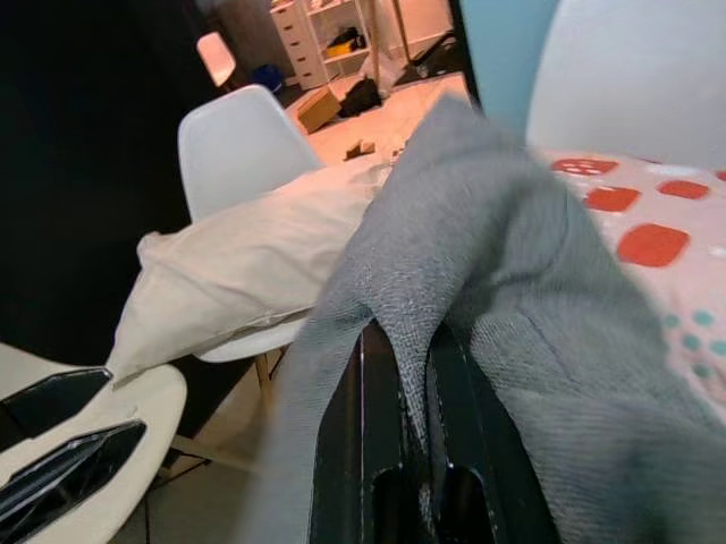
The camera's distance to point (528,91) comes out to 79.6 centimeters.
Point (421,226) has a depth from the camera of 11.2 centimeters.
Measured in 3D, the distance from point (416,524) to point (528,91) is 85.0 centimeters.
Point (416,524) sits 6.8 centimeters from the camera.
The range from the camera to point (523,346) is 10.1 centimeters.
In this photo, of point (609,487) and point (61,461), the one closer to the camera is point (609,487).
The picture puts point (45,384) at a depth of 25.9 centimeters.
